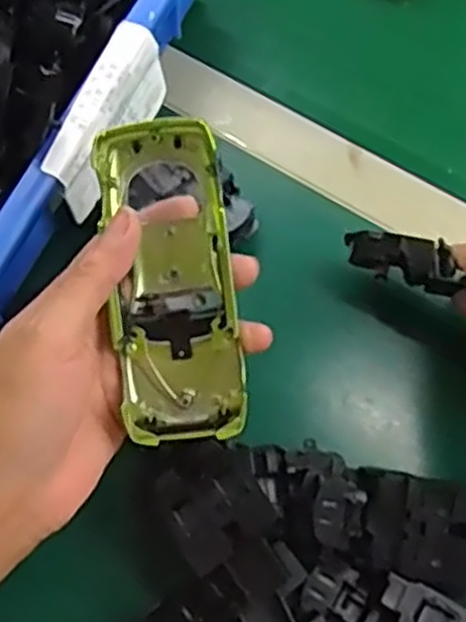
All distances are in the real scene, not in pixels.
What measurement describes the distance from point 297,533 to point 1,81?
0.26 m

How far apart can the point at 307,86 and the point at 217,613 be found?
0.32 metres

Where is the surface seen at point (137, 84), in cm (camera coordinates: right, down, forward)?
(-5.3, -12.5, 42.5)

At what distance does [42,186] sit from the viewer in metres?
0.38

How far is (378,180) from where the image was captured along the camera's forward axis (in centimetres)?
47.0

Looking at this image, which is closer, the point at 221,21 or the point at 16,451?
the point at 16,451

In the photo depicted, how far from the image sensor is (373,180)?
47.0 centimetres

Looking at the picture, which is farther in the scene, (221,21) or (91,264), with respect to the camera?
(221,21)

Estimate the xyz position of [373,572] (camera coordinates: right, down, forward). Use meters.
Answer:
(0.062, 0.114, 0.371)

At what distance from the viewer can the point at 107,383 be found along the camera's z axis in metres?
0.34

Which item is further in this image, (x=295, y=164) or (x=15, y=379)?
(x=295, y=164)

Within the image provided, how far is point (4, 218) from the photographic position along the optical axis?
367mm

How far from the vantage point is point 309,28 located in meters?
0.53

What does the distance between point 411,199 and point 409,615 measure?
0.23 metres

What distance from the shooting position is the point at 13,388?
11.26 inches

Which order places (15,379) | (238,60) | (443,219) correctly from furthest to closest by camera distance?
(238,60) > (443,219) > (15,379)

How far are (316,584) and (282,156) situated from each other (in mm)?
240

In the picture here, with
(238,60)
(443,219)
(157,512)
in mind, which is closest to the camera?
(157,512)

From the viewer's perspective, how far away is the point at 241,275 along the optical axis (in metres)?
0.35

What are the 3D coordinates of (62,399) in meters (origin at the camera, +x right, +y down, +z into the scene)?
(-0.063, 0.032, 0.295)

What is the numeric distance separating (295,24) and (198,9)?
0.223 feet

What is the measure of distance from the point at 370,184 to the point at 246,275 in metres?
0.15

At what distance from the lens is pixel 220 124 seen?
0.48m
